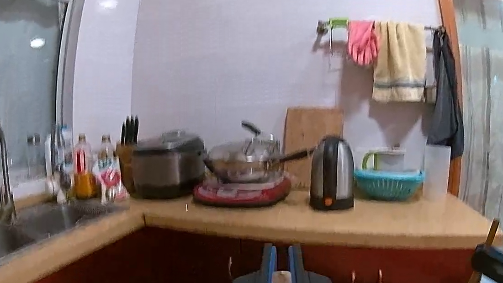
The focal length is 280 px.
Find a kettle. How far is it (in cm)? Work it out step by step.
Location: (332, 163)
Endpoints: (331, 135), (331, 210)
Span in pixels = 210 - 135 = 75 px
Actual span ≈ 22.8 cm
Distance from the camera = focal length × actual span / span in pixels = 280 × 22.8 / 75 = 85.1 cm
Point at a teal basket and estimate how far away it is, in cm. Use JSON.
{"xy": [378, 184], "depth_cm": 95.8}
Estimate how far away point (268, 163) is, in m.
0.960
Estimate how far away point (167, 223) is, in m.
0.833
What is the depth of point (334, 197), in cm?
85.5
